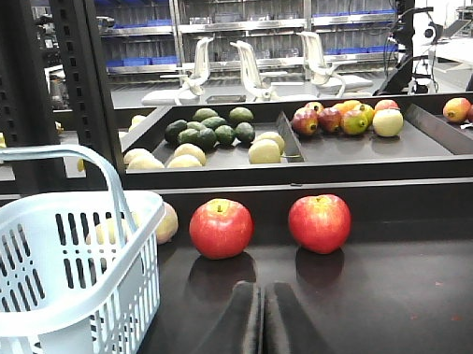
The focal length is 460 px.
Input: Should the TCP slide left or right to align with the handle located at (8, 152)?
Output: left
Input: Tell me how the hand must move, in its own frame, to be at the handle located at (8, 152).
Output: left: 0.223 m / down: 0.038 m / forward: 0.309 m
